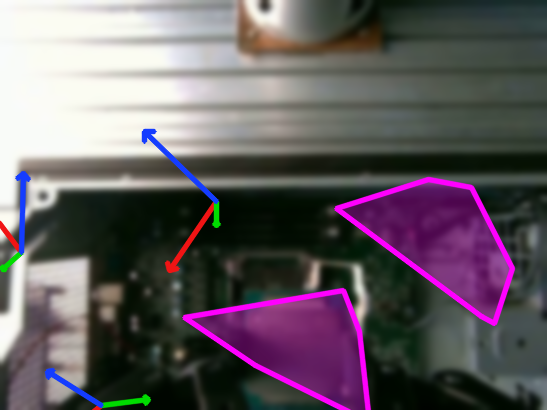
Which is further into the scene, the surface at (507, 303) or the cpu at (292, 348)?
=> the surface at (507, 303)
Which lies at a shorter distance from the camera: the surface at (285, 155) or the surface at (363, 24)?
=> the surface at (285, 155)
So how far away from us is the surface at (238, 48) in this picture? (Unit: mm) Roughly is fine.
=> ~366mm
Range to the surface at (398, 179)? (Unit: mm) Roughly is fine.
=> ~192mm
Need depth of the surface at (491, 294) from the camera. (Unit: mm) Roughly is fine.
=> ~277mm
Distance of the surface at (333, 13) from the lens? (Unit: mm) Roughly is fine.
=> ~331mm
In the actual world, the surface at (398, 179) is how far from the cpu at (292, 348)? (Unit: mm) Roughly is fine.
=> ~109mm
